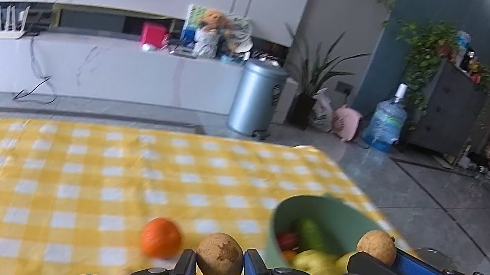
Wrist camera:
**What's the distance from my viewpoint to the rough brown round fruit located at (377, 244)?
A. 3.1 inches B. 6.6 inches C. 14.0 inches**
B

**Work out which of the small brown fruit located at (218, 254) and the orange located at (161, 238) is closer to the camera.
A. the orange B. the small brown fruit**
B

